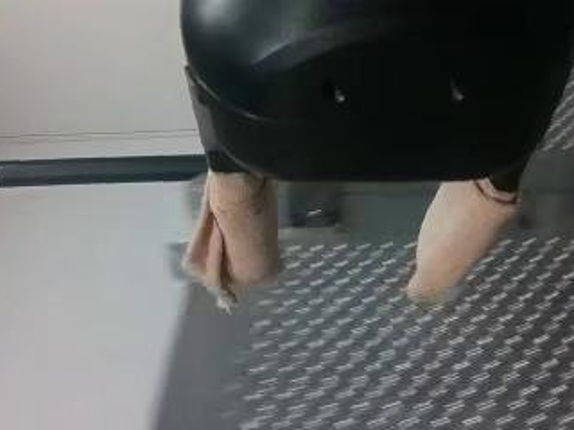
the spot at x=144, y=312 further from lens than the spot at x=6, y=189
Nope.
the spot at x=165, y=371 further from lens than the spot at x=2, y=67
Nope.
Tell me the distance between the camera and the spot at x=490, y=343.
38.4cm.
